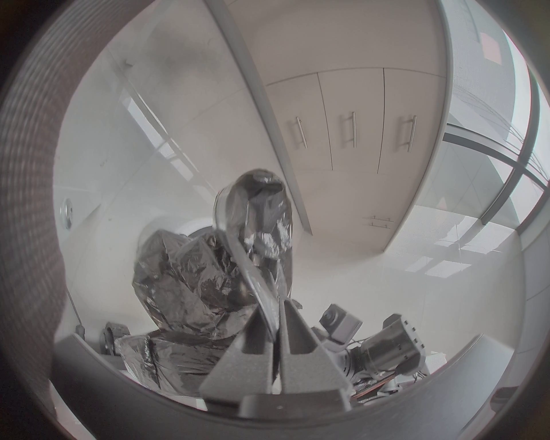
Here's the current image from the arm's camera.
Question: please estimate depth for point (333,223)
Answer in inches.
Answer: Maybe 43.4 in.

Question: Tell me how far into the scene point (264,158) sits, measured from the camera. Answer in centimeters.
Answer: Somewhere near 75.8 cm.

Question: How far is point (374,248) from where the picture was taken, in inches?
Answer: Roughly 44.5 in from the viewpoint.

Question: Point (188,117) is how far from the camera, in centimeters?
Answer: 37.5 cm from the camera.

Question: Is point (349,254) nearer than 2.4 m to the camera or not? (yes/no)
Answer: Yes

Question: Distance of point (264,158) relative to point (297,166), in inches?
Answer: Just about 7.3 in.

